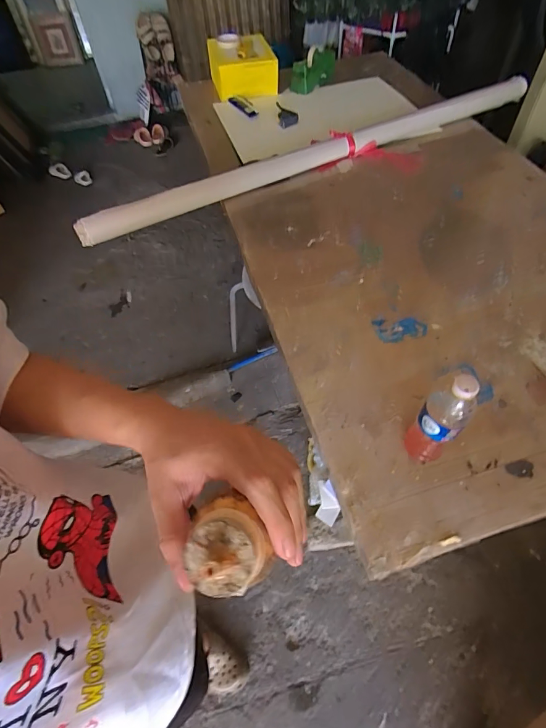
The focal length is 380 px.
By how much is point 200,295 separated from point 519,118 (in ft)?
5.077

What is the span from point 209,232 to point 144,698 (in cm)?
196.8

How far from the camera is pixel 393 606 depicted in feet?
3.801

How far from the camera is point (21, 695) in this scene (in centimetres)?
23.2

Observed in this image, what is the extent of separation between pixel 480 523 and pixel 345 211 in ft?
2.589

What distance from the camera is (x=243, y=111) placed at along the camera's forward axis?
4.356ft

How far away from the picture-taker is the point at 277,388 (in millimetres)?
1610

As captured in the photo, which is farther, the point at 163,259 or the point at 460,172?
the point at 163,259

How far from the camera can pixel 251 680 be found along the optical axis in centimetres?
106.1

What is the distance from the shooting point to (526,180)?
3.583ft

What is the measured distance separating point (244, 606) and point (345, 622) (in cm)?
30.5

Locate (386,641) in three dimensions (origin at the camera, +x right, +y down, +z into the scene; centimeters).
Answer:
(33.0, 80.3, 110.8)

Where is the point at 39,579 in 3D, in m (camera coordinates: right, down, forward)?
(-0.165, 0.152, 0.270)

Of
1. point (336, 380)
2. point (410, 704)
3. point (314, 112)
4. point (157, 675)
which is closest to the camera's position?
point (157, 675)

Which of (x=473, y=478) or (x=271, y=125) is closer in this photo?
(x=473, y=478)

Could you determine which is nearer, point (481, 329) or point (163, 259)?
point (481, 329)

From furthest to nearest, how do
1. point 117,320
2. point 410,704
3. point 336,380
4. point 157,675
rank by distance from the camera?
point 117,320 → point 410,704 → point 336,380 → point 157,675

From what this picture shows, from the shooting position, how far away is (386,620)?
1139mm

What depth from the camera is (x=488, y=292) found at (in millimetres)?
837

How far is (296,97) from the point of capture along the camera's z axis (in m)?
1.412

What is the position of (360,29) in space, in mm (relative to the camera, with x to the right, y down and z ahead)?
(486, -1859, 2129)

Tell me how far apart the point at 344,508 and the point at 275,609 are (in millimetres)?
765

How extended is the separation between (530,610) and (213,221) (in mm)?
2066
